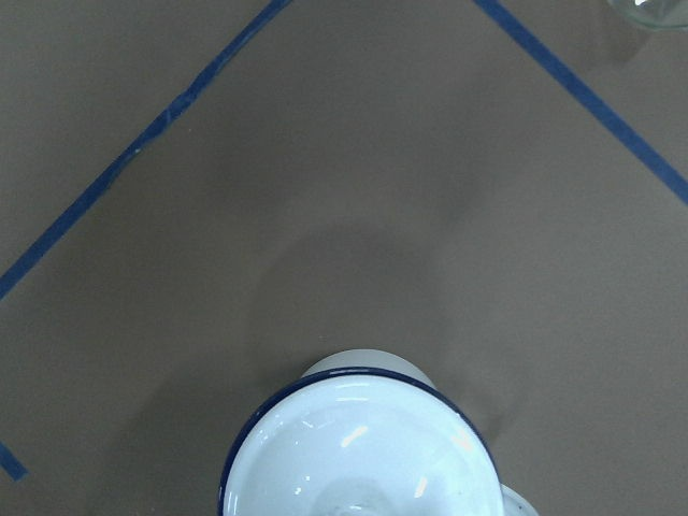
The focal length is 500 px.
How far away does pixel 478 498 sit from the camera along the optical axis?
0.20 metres

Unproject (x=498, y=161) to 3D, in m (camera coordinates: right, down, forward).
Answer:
(0.093, -0.060, 0.302)

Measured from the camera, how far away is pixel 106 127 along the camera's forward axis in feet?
1.03

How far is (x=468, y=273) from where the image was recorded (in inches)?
11.79

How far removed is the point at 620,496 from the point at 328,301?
0.20 meters

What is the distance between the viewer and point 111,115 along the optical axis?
31.5cm

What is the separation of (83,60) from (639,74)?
1.135ft

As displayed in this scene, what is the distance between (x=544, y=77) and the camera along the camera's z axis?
303 millimetres

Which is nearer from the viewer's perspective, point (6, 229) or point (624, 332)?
point (624, 332)

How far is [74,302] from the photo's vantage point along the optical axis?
310 mm

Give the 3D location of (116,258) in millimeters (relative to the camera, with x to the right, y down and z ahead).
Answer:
(-141, -2, 310)

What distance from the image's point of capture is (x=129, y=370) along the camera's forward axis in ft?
1.00

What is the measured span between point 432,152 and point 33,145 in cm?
25.1

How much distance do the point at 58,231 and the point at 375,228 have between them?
19.8 centimetres

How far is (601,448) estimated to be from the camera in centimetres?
29.2

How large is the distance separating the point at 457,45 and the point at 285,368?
0.22m

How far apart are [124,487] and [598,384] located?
29.1cm

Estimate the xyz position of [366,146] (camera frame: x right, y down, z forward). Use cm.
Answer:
(1.3, -7.0, 30.6)

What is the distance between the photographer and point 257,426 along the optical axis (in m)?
0.21

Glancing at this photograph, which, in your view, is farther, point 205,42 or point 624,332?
point 205,42
